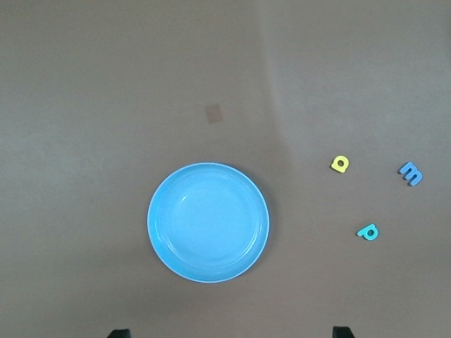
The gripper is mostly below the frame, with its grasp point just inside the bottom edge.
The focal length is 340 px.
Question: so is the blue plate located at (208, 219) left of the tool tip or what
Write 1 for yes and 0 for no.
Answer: 1

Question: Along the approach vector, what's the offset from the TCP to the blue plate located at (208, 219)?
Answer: approx. 0.406 m

